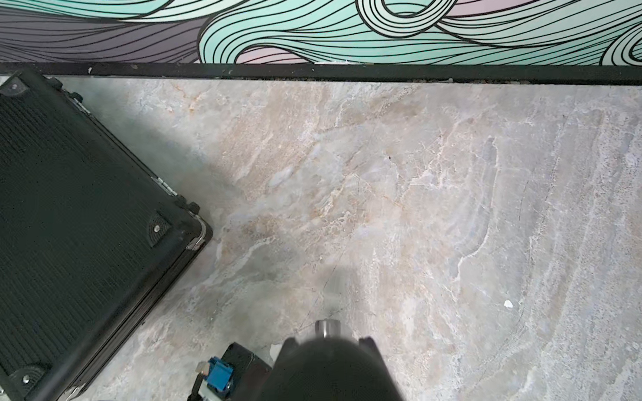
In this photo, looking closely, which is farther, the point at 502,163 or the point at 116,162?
the point at 502,163

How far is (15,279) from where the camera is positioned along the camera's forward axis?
0.294 metres

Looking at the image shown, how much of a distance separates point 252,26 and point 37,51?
34.7 centimetres

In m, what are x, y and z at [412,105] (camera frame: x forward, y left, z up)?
(0.372, -0.119, 0.114)

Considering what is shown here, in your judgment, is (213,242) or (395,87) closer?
(213,242)

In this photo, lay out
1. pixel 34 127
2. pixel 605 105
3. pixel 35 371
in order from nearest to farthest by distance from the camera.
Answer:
pixel 35 371 → pixel 34 127 → pixel 605 105

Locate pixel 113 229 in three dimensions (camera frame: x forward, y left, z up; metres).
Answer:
(0.299, 0.209, -0.027)

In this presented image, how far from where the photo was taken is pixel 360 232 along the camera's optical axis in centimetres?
33.8

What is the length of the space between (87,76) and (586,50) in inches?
27.44

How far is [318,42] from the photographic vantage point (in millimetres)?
387

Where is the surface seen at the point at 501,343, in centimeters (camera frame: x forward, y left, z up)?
(30.4, -18.6, -13.7)

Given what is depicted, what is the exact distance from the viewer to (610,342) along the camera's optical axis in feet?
0.980

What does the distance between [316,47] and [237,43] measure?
0.356 feet

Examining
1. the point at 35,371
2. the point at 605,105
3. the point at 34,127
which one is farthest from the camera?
the point at 605,105

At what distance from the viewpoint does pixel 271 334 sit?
0.317m

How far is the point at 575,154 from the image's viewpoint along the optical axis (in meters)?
0.344

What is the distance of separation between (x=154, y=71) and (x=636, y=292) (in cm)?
64.9

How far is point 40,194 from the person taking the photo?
31.2cm

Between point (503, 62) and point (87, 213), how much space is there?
1.770 feet

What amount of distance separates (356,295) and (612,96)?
39.3 centimetres

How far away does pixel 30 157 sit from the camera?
12.73 inches

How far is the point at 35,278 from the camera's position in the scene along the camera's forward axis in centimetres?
29.3
